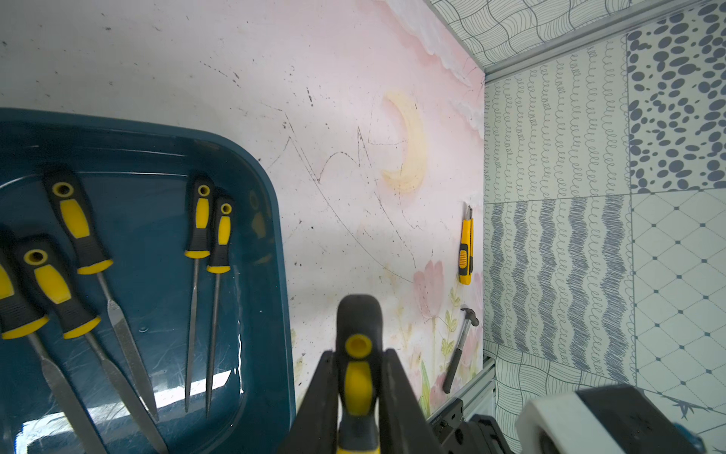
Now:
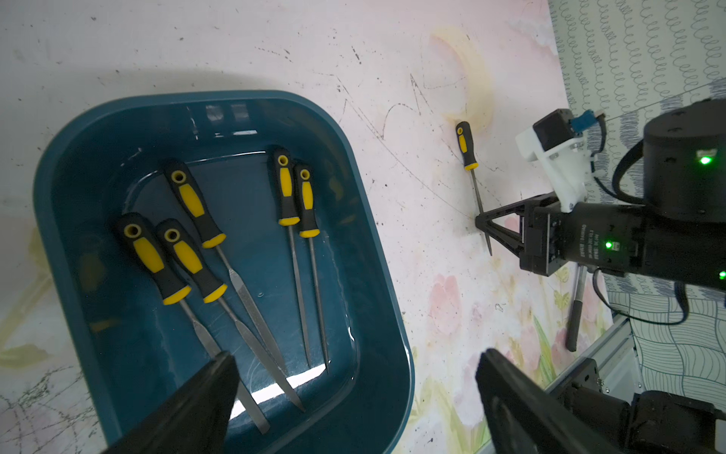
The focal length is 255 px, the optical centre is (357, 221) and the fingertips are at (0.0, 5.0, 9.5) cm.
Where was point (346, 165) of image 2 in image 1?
[268, 209]
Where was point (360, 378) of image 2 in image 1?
[240, 425]
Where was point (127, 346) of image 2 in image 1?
out of view
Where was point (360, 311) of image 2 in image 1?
[256, 354]
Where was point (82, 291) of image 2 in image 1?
out of view
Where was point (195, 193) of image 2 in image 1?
[81, 211]
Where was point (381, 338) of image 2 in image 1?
[269, 384]
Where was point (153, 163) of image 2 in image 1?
[31, 165]
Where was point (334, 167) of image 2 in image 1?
[260, 205]
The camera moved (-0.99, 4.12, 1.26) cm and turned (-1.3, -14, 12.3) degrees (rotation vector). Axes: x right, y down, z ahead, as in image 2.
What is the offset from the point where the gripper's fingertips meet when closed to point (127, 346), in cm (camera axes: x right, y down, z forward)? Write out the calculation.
Same point in image 1: out of view, so can't triangulate
Estimated depth ≈ 14.8 cm
Right of the camera ≈ -13.4 cm
Down from the camera ≈ 6.8 cm
Offset = (right, down, depth) - fingertips = (-13.4, 6.8, 14.8) - (0.0, 5.0, 9.5) = (-13.4, 1.8, 5.3) cm
Between the fingers? no
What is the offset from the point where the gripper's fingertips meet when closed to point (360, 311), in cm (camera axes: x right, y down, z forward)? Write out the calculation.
Same point in image 1: (256, 354)
Lens distortion: small
Corrected for the turn = (256, 354) rotated by (1.3, 14, -12.3) degrees = (351, 351)
Parallax in y = 351 - 311 = 40 px
Pixels from centre = 351 - 221 = 130 px
Depth = (focal length × move down - pixels from centre × move ahead) / parallax = (255 × 4.12 - 130 × 1.26) / 40 = (1050.6 - 163.8) / 40 = 886.8 / 40 = 22.2 cm
Right of the camera ≈ 0.2 cm
Down from the camera ≈ 7.4 cm
Offset = (right, down, depth) - fingertips = (0.2, 7.4, 22.2) - (0.0, 5.0, 9.5) = (0.2, 2.4, 12.7) cm
Between the fingers? no
